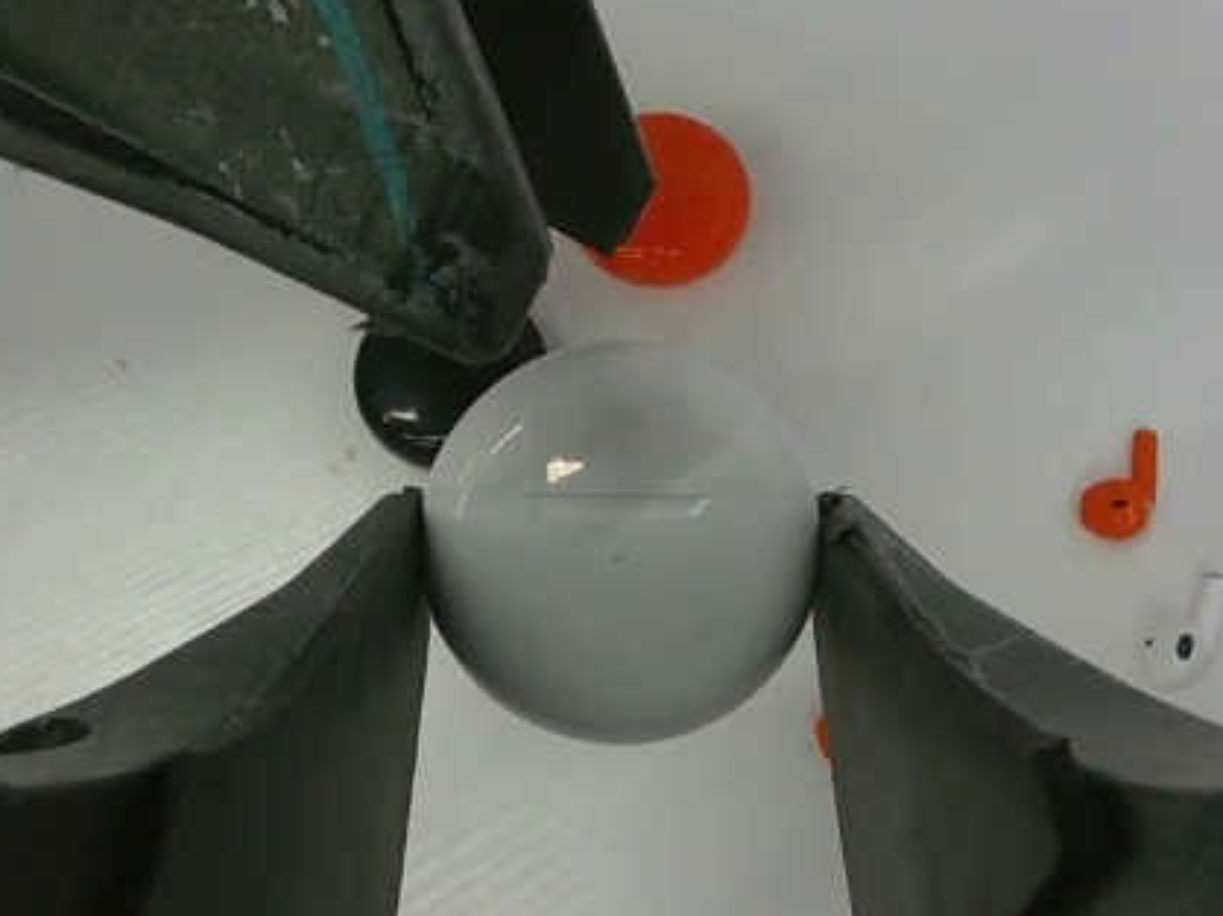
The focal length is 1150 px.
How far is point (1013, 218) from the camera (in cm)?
31.7
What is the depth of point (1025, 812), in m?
0.07
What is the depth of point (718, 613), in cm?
13.2
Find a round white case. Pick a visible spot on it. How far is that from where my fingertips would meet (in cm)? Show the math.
Where the fingertips would meet: at (626, 516), depth ≈ 14.9 cm
Round white case: at (615, 475), depth ≈ 12.9 cm
Forward = object depth - fingertip depth = 12.9 - 14.9 = -2.0 cm
Right of the fingertips ≈ -0.1 cm
Down from the fingertips ≈ -0.7 cm
Straight-line distance = √(forward² + right² + down²) = √((-2.0)² + (-0.1)² + (-0.7)²) = 2.1 cm
